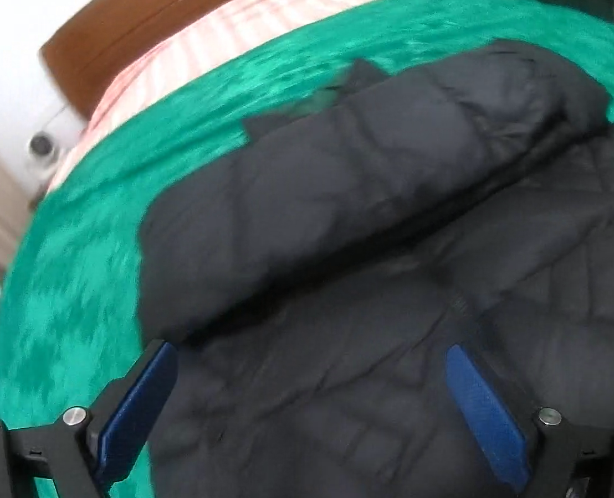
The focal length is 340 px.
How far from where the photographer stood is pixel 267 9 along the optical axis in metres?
1.21

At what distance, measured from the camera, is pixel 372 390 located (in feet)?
0.57

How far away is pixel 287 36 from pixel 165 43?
81.6 centimetres

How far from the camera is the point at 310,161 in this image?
258 millimetres

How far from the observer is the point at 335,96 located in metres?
0.42

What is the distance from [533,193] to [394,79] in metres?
0.17

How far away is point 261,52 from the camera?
2.837 feet

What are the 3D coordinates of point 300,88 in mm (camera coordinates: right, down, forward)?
(-13, -287, 566)

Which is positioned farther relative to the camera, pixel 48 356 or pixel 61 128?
pixel 61 128

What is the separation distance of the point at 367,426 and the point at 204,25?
1.64 metres

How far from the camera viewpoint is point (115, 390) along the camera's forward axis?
0.08m

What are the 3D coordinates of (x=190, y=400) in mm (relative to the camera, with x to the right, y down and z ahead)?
(-87, 113, 228)

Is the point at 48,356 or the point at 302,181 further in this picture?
the point at 48,356

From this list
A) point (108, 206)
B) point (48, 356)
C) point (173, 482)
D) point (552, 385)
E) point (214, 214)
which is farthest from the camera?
point (108, 206)

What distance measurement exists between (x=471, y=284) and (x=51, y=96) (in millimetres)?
2323

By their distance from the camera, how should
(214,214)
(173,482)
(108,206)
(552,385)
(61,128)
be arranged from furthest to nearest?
(61,128)
(108,206)
(214,214)
(173,482)
(552,385)

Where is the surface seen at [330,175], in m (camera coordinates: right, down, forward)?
(0.017, -0.054, 0.245)

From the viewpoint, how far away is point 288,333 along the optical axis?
0.22 meters

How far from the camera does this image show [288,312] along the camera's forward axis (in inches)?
9.31

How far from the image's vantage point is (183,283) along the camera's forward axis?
0.25 m

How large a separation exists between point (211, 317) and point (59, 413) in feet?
0.96

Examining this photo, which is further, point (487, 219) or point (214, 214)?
point (214, 214)

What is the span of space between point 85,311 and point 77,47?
177.1 cm
